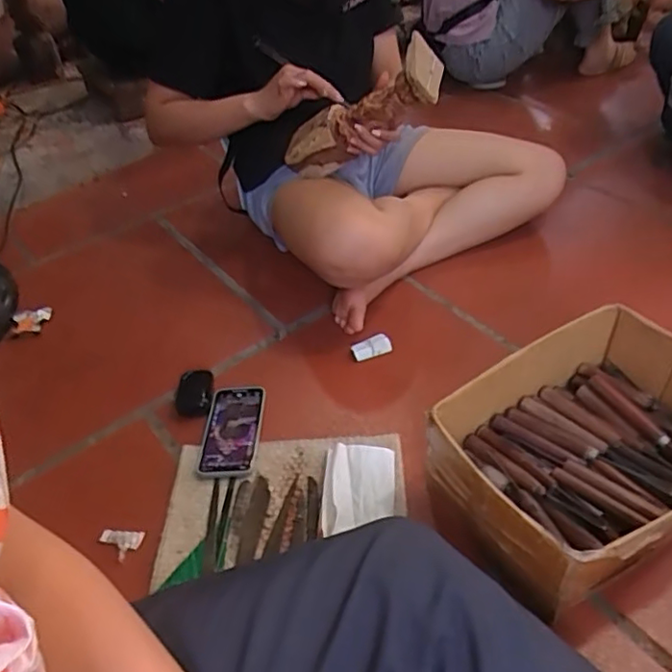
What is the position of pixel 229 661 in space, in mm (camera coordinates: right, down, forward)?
(-74, 225, 413)

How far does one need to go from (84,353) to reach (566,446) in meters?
0.762

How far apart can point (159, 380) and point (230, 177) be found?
50.4 centimetres

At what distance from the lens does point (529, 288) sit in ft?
3.370

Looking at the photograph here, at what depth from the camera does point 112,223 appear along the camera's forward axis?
1.250 m

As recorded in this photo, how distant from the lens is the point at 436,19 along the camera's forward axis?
1.474m

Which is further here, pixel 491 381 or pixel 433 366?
pixel 433 366

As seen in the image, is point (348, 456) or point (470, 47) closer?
point (348, 456)

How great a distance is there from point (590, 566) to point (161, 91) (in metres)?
0.938

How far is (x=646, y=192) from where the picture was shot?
1.186m

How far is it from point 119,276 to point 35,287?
0.152 metres

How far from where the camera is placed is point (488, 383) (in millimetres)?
709

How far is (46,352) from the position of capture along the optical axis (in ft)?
3.299

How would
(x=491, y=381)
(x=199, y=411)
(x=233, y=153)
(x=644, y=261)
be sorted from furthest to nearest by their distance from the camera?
(x=233, y=153), (x=644, y=261), (x=199, y=411), (x=491, y=381)

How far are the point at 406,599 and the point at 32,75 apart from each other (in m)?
1.708

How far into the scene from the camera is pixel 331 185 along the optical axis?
37.90 inches

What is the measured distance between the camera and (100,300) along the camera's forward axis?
1.072 m

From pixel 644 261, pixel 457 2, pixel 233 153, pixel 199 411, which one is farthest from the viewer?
pixel 457 2

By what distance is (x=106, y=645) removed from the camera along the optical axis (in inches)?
14.57

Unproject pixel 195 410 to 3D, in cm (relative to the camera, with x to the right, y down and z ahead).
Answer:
(-20.7, 11.1, 88.3)

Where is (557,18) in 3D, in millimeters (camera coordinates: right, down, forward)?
(547, -784, 1456)

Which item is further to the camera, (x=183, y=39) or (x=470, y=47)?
(x=470, y=47)

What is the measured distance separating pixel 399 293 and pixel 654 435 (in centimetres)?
47.3
